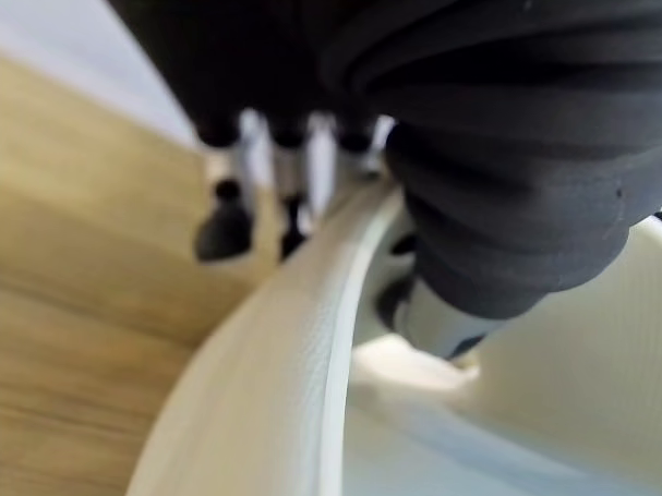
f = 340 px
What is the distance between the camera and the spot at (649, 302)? Approx. 12.3 centimeters.
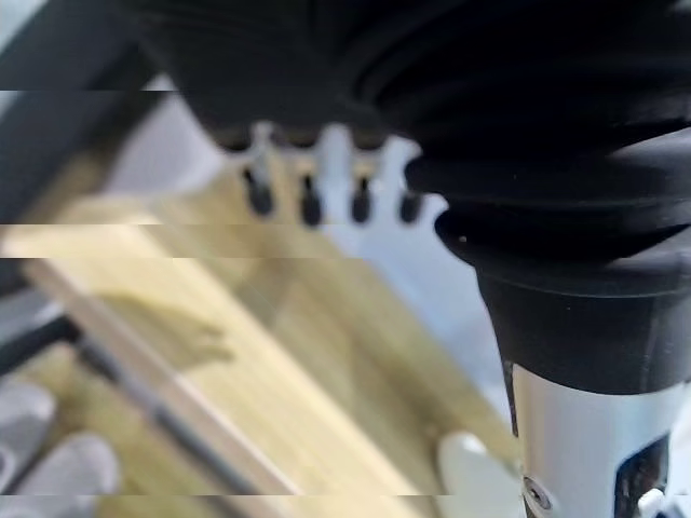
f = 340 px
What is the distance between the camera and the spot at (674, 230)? Approx. 6.4 centimeters.
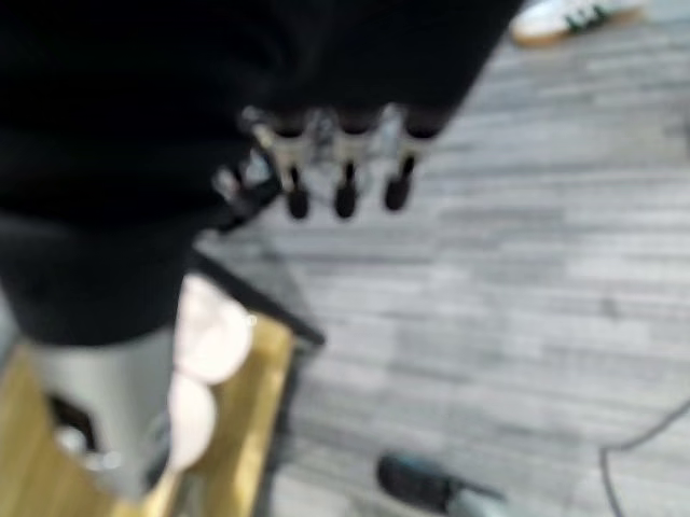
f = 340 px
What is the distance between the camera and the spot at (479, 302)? Approx. 62.9 centimeters.
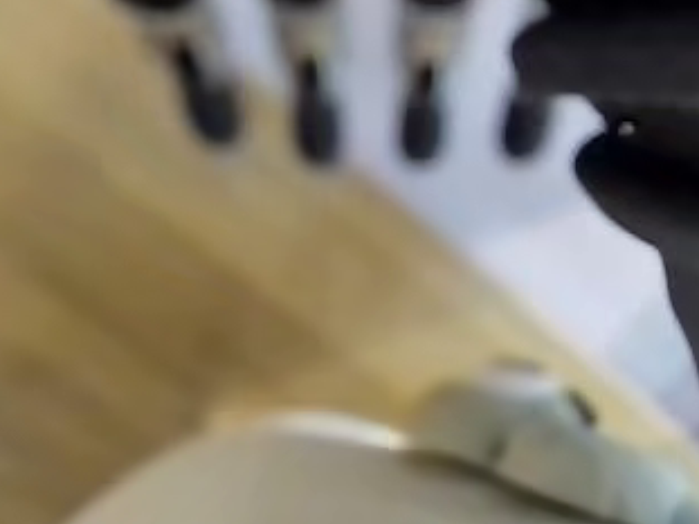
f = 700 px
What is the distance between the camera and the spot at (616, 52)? Approx. 6.6 centimeters.
